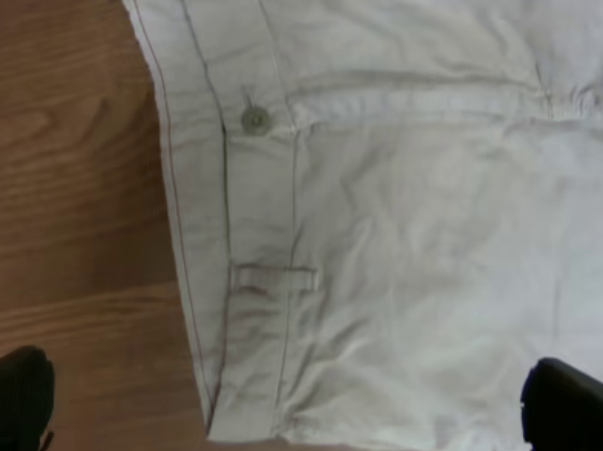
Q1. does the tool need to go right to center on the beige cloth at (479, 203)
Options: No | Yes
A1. Yes

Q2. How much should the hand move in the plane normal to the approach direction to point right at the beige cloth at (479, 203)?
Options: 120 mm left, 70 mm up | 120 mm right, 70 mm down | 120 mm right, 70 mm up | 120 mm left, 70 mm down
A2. 120 mm right, 70 mm down

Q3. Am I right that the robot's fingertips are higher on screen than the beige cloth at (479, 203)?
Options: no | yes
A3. no

